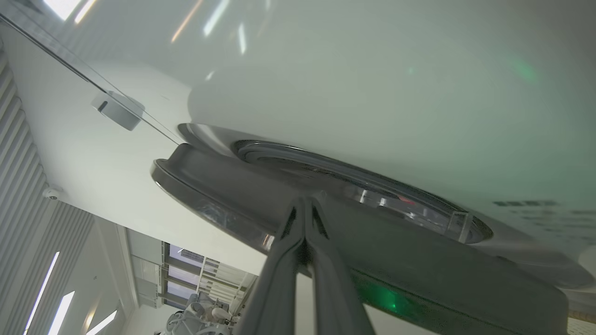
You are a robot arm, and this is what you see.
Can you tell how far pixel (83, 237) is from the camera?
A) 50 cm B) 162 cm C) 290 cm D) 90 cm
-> C) 290 cm
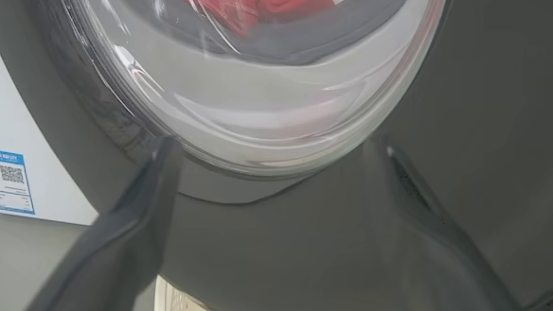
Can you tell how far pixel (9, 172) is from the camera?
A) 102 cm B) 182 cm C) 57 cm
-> C) 57 cm
